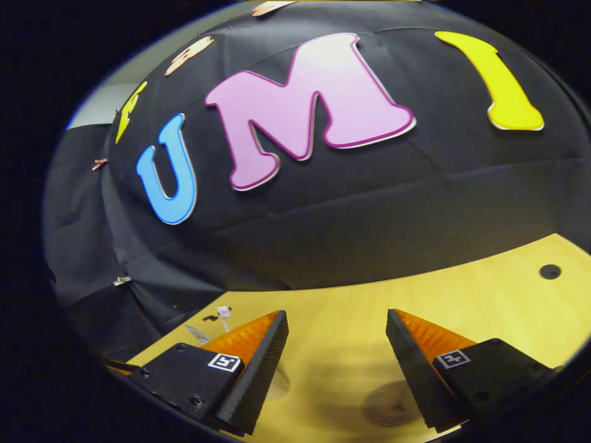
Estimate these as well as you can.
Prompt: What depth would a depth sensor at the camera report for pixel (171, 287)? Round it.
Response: 26 inches

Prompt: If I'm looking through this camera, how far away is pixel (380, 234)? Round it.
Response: 13 inches

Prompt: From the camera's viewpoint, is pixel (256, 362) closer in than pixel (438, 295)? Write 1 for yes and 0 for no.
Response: 1

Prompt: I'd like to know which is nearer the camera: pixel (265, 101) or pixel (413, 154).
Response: pixel (413, 154)

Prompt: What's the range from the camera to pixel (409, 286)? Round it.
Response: 13 inches

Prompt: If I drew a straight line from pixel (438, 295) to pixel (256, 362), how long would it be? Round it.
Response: 13 inches

